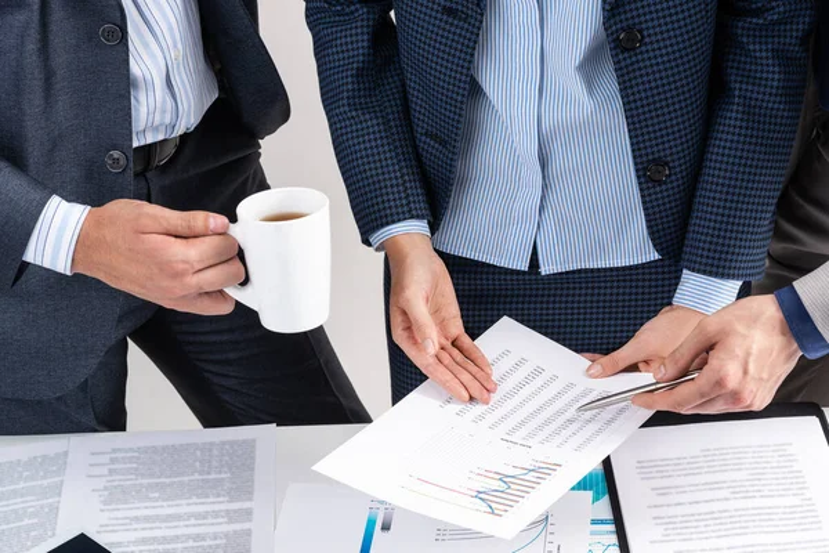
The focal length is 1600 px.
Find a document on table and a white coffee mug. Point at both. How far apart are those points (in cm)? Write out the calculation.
Document on table: at (492, 440), depth ≈ 126.2 cm
White coffee mug: at (286, 259), depth ≈ 118.7 cm
Offset in the image plane ≈ 21.2 cm
Depth offset = 126.2 − 118.7 = 7.5 cm
Distance = √(offset in the image plane² + depth offset²) = √(21.2² + 7.5²) = 22.5 cm
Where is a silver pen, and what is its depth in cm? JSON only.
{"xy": [636, 391], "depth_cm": 128.1}
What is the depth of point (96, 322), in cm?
150.4
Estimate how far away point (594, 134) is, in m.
1.417
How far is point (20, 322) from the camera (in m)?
1.495
